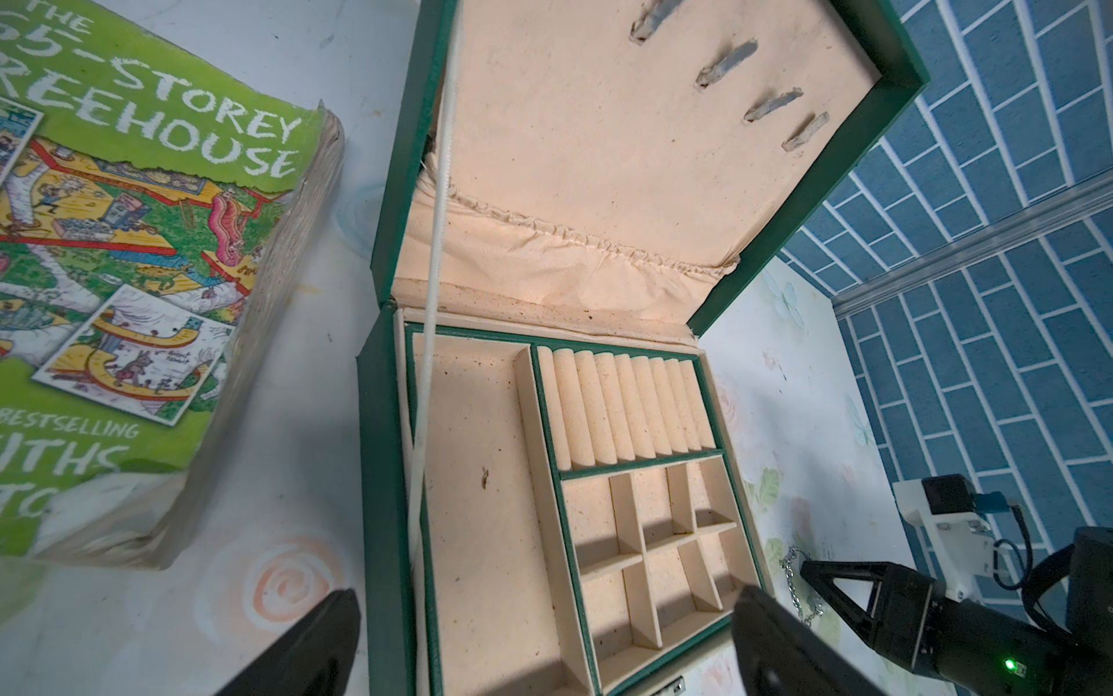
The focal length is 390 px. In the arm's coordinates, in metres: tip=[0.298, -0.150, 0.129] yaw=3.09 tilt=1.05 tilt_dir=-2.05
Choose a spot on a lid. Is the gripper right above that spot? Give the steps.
Lid: pixel (655, 136)
Where the gripper would land: (432, 585)
Gap right in the image ≈ 0.047 m
Gap up in the image ≈ 0.172 m
Image right, in the arm's axes = (cos(yaw), sin(yaw)) = (cos(3.09), sin(3.09)) = (-0.999, 0.052)
Image up, in the arm's axes = (-sin(yaw), cos(yaw)) = (-0.052, -0.999)
Move = gap right * image right + gap up * image up = 0.047 * (-0.999, 0.052) + 0.172 * (-0.052, -0.999) = (-0.056, -0.169) m
New position = tip + move = (0.298, -0.150) + (-0.056, -0.169) = (0.242, -0.319) m
Distance to move = sqrt((-0.056)^2 + (-0.169)^2) = 0.178 m
Lined up (within 0.02 m)? 0.178 >= 0.02, so no
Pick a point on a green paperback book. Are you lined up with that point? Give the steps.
Green paperback book: pixel (171, 175)
Where the gripper would land: (432, 585)
Gap right in the image ≈ -0.120 m
Gap up in the image ≈ 0.141 m
Image right, in the arm's axes = (cos(yaw), sin(yaw)) = (cos(3.09), sin(3.09)) = (-0.999, 0.052)
Image up, in the arm's axes = (-sin(yaw), cos(yaw)) = (-0.052, -0.999)
Move = gap right * image right + gap up * image up = -0.120 * (-0.999, 0.052) + 0.141 * (-0.052, -0.999) = (0.113, -0.147) m
New position = tip + move = (0.298, -0.150) + (0.113, -0.147) = (0.411, -0.297) m
Distance to move = sqrt(0.113^2 + (-0.147)^2) = 0.185 m
Lined up (within 0.02 m)? 0.185 >= 0.02, so no
